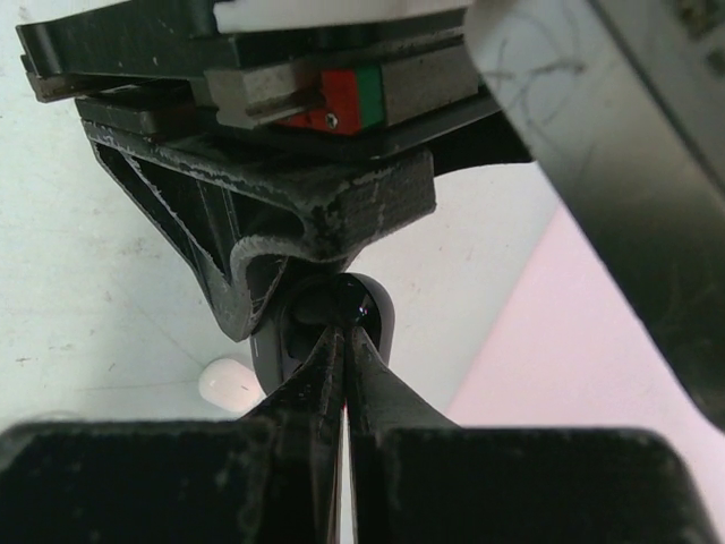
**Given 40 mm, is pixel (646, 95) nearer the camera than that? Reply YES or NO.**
YES.

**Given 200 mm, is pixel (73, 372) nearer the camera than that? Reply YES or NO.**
NO.

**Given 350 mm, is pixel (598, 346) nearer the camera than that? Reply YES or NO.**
NO.

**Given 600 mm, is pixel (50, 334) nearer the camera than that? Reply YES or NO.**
YES.

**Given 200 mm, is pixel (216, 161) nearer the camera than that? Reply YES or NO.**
YES.

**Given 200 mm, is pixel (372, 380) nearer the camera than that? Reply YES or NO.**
YES.

